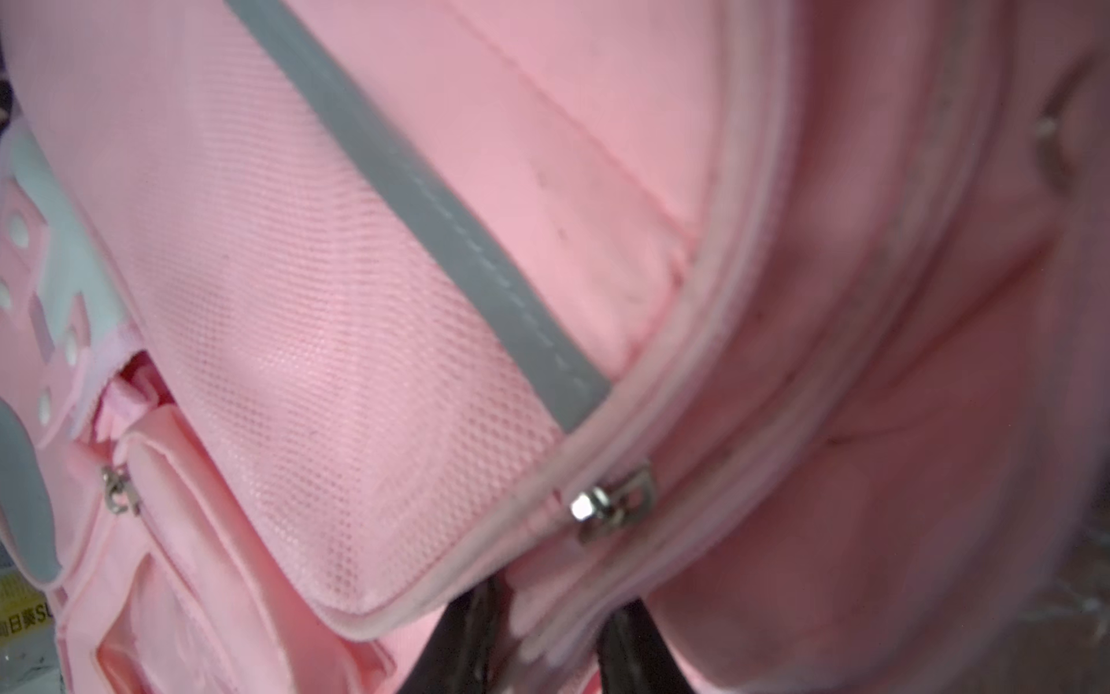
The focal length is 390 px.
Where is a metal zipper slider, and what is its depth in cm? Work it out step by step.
Pixel: (117, 480)
Endpoints: (118, 469), (124, 513)
Size in pixels = sqrt((124 - 118)**2 + (513 - 469)**2) = 44 px
Real size ~ 1.6 cm
Distance = focal length * real size / size in pixels = 390 * 1.6 / 44 = 14.2 cm
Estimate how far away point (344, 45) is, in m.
0.072
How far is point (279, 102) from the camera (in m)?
0.080
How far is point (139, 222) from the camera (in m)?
0.108
